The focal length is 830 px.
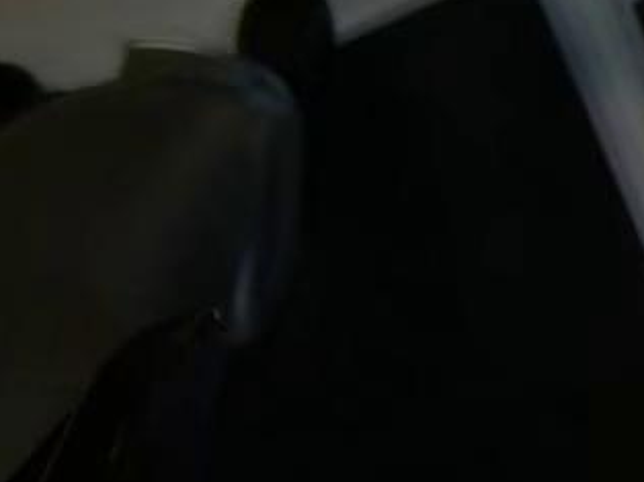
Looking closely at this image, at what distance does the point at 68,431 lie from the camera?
0.085m

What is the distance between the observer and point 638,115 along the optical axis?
52.6cm

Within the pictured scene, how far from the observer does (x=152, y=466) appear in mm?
86

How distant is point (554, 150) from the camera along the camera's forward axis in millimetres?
557

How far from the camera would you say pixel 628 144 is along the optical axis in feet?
1.741

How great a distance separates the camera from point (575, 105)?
0.548 metres

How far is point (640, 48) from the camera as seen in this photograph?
0.517 meters
